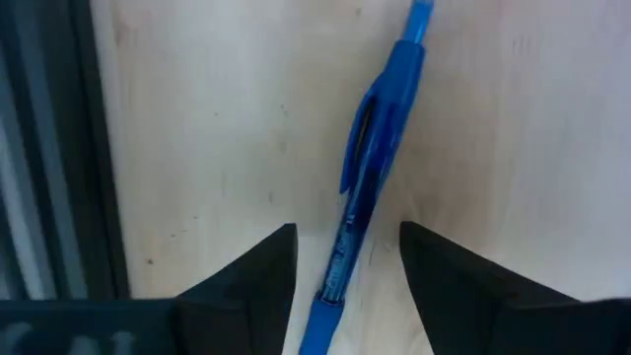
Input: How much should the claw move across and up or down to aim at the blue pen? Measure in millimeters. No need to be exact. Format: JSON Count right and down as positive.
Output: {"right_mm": 5, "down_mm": -18}
